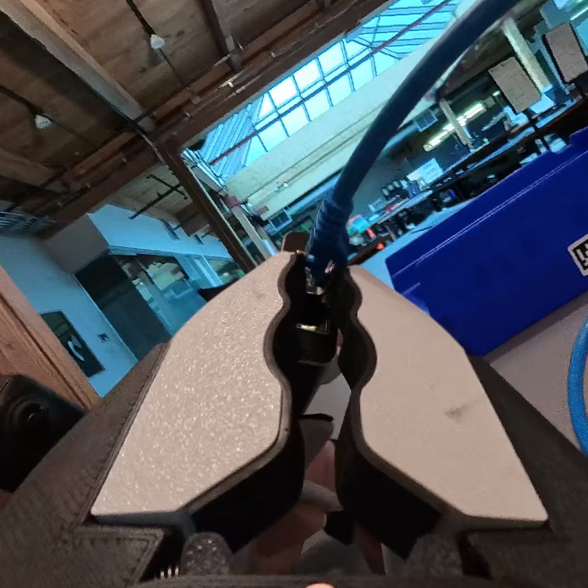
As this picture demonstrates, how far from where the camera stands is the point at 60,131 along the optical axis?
479.5cm

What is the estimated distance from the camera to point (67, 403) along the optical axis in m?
0.229

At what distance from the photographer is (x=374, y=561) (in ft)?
0.733

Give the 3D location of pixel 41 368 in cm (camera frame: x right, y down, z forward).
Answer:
(-43.8, 13.4, 81.5)

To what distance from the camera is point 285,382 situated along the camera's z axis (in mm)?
87

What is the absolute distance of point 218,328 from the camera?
102 millimetres

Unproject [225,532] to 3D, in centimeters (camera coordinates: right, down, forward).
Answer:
(-1.0, 3.6, 6.8)

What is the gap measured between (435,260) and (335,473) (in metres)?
0.295

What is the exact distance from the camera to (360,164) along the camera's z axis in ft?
0.377

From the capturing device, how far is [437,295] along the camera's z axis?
37.0cm

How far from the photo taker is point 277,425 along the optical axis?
7.7cm

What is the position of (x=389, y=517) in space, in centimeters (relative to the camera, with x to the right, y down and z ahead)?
(1.5, 3.6, 6.9)

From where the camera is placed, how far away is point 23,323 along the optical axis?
2.777 ft
